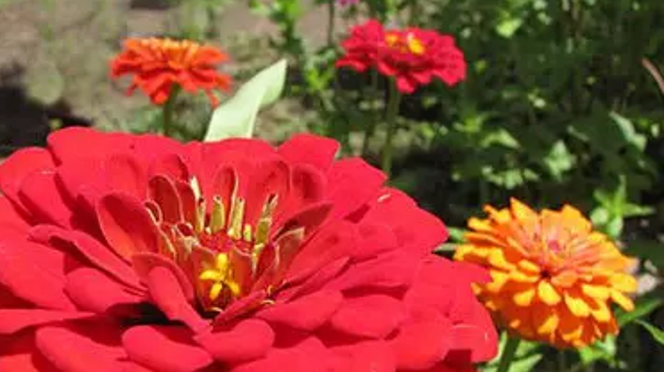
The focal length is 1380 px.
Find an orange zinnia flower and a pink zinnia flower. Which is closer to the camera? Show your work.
Orange zinnia flower: pixel (550, 274), depth ≈ 49.0 cm
Pink zinnia flower: pixel (403, 54), depth ≈ 75.1 cm
Depths: 49.0 < 75.1
Closer to the camera: orange zinnia flower
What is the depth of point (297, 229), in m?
0.363
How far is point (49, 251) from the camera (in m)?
0.359
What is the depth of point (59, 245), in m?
0.367
